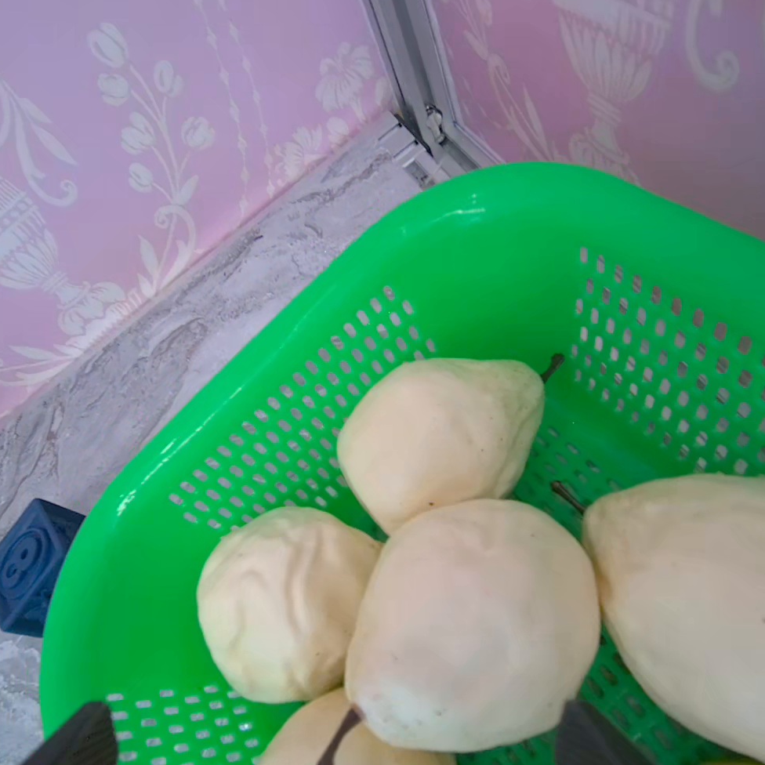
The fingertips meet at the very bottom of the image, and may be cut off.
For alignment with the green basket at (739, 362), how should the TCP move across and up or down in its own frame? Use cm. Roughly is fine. In the tool frame, pointing the fingers straight at the green basket at (739, 362) calls for a shift of 12 cm to the right and 4 cm up.
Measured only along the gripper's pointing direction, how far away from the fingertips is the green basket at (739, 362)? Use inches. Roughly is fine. The axial distance from the jaws to the green basket at (739, 362) is 3 in.
